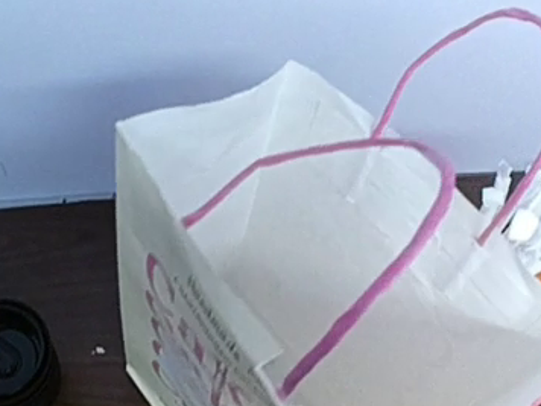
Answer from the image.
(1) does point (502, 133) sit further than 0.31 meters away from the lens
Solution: yes
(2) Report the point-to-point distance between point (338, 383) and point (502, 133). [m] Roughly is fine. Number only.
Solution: 0.42
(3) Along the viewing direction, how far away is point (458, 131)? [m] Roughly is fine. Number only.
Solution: 0.60
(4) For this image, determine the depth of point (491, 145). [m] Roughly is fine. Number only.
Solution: 0.63
